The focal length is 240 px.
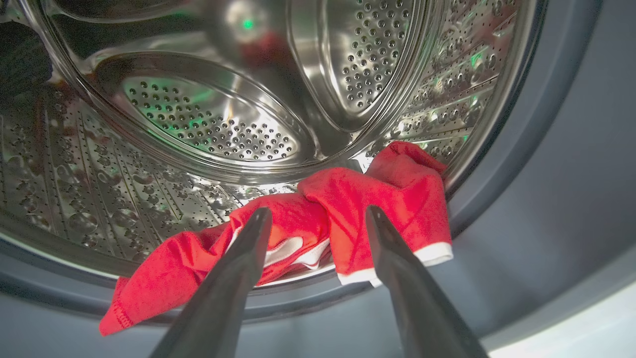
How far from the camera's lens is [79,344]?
15.5cm

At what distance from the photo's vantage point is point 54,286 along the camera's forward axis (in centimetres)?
16.7

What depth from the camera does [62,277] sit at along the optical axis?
17.4 cm

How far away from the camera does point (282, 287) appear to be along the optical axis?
0.194 m

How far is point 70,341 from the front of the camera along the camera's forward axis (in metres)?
0.153

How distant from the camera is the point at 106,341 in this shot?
0.165 m

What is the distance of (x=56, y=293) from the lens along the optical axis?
0.165 meters
